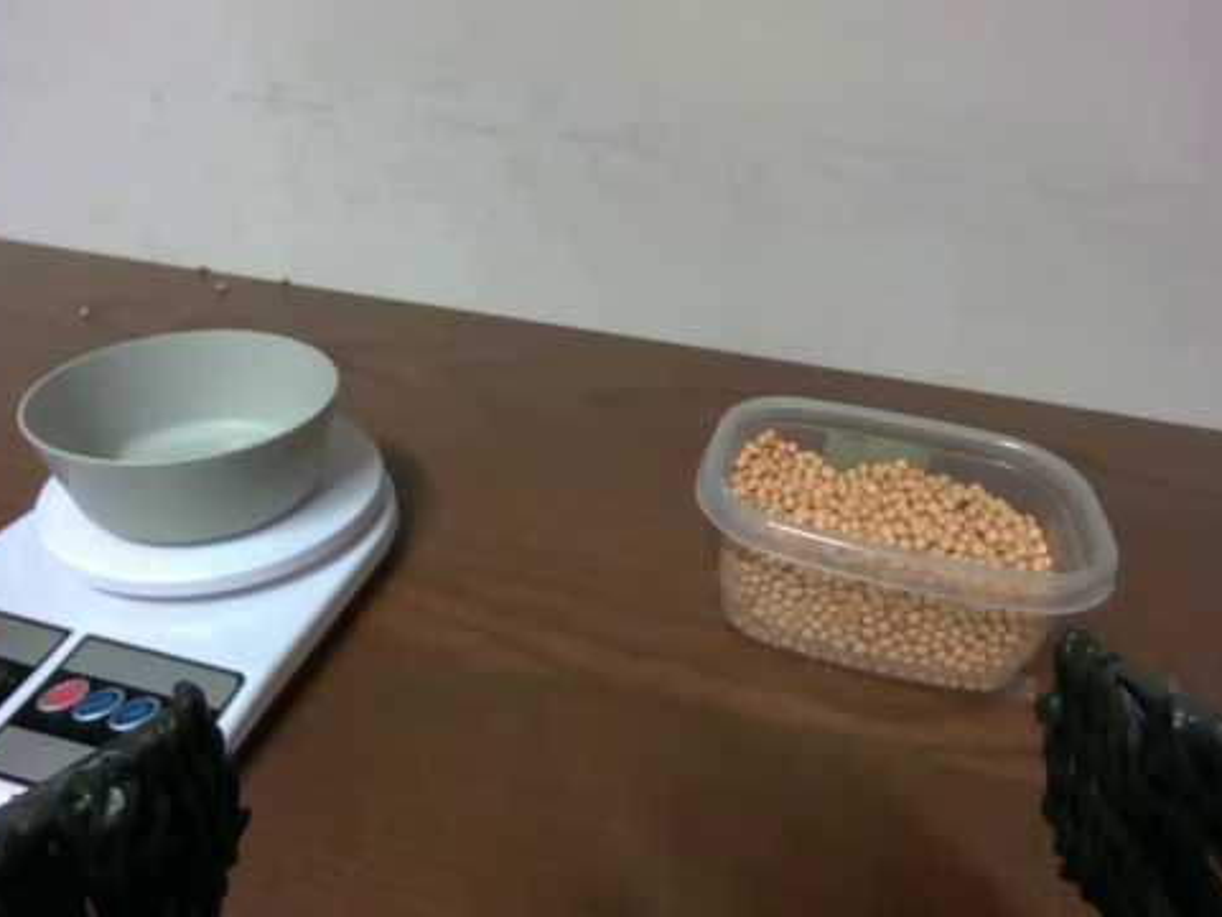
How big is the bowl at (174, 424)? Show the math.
Physical span: about 10.8 cm
Opposite edges: (29, 438), (324, 438)
Apparent span = 324 - 29 = 295 px
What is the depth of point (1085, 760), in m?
0.082
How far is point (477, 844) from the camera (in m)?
0.266
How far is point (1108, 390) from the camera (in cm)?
57.4
